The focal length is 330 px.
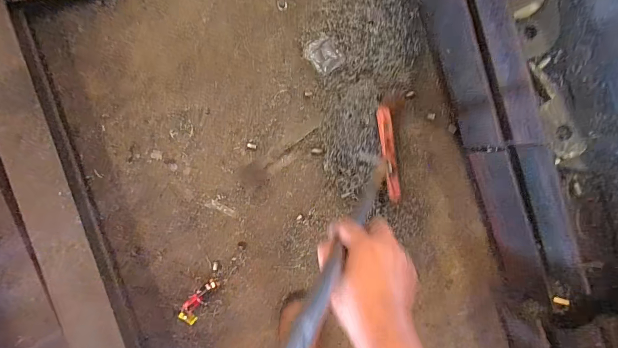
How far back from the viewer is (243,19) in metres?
0.88

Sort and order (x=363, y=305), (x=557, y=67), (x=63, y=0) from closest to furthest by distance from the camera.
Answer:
1. (x=363, y=305)
2. (x=557, y=67)
3. (x=63, y=0)

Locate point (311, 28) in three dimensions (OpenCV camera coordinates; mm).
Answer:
(7, -390, 875)

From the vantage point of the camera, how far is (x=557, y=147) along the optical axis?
25.50 inches

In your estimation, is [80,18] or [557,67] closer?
[557,67]

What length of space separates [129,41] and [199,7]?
0.676 ft

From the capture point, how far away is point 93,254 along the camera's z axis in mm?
734

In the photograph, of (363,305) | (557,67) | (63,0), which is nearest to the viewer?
(363,305)

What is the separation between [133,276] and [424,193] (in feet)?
2.74

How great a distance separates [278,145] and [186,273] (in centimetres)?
43.0

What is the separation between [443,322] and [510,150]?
53.2cm

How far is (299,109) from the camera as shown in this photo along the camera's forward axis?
2.915ft

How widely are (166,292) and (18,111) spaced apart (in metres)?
0.54

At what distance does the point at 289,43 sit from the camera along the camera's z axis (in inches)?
34.54

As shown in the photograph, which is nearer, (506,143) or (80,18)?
(506,143)

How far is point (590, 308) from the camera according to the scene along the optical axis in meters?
0.76

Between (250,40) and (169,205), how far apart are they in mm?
496

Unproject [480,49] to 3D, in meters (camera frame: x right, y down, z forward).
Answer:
(0.362, -0.262, 0.690)

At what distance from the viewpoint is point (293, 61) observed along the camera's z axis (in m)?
0.88

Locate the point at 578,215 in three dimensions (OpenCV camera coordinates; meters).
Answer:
(0.563, 0.086, 0.683)

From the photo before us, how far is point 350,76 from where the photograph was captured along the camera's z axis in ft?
2.85

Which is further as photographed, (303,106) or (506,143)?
(303,106)

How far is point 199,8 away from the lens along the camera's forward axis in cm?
87.6
